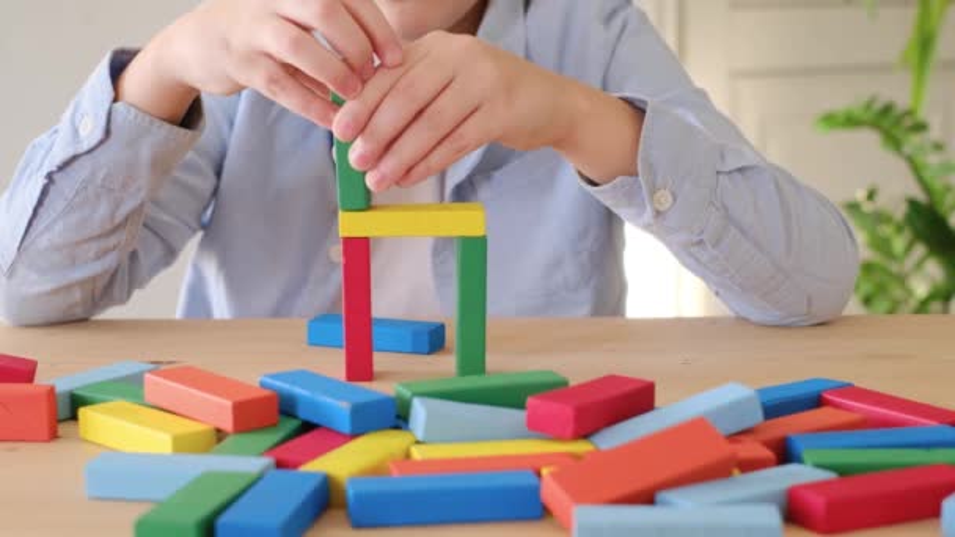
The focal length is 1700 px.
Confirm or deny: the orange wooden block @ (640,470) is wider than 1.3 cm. yes
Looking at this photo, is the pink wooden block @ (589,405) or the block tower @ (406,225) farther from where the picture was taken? I think the block tower.
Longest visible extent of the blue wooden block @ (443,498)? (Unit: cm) It measures roughly 7.3 cm.
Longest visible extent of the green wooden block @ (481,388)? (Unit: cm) That's around 7.7 cm.
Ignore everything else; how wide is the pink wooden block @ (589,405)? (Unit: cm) It measures about 2.1 cm.
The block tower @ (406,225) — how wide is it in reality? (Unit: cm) It's about 7.9 cm across.
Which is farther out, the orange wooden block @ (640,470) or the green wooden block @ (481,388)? It's the green wooden block.
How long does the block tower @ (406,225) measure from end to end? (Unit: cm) About 15.1 cm.
